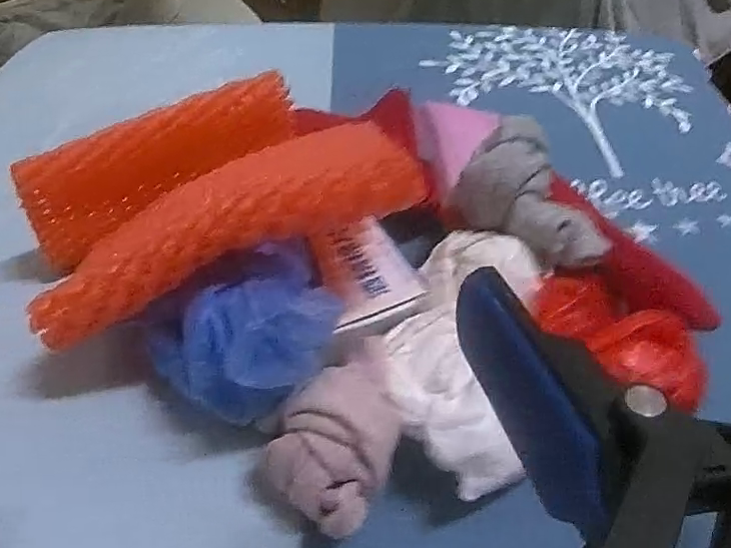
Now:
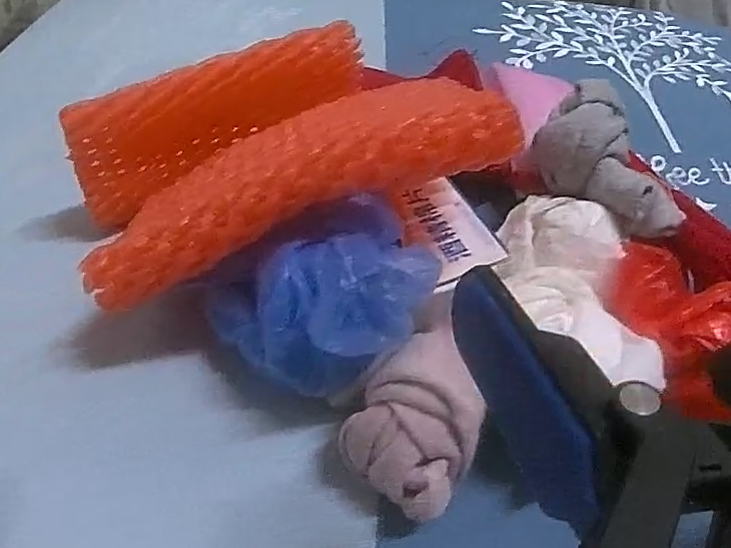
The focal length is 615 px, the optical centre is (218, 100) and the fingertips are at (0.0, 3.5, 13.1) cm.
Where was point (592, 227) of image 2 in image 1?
[509, 262]
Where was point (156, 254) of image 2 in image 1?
[90, 299]
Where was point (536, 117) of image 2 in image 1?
[461, 155]
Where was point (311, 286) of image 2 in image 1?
[227, 326]
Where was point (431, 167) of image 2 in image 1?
[330, 218]
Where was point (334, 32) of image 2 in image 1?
[264, 82]
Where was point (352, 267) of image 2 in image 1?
[259, 311]
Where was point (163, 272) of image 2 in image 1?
[98, 315]
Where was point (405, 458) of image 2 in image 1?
[317, 481]
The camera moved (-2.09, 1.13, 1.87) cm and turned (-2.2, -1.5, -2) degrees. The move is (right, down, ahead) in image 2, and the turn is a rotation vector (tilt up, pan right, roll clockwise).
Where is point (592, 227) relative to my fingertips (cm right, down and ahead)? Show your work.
Same point in image 1: (509, 262)
Lens distortion: too large to triangulate
Depth ~ 18.5 cm
Right of the camera ~ 13.2 cm
Down from the camera ~ 4.5 cm
Offset = (right, down, depth) - fingertips = (13.2, 4.5, 18.5) - (0.0, 3.5, 13.1) = (13.2, 1.0, 5.4) cm
Between the fingers? no
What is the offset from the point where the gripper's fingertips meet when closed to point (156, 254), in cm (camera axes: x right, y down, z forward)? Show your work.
Same point in image 1: (90, 299)
Lens distortion: too large to triangulate
Depth ~ 17.8 cm
Right of the camera = (x - centre x) * depth / focal length = (156 - 218) * 17.8 / 615 = -1.8 cm
Down from the camera = (y - centre y) * depth / focal length = (254 - 100) * 17.8 / 615 = 4.5 cm
Offset = (right, down, depth) - fingertips = (-1.8, 4.5, 17.8) - (0.0, 3.5, 13.1) = (-1.8, 1.0, 4.7) cm
Between the fingers? no
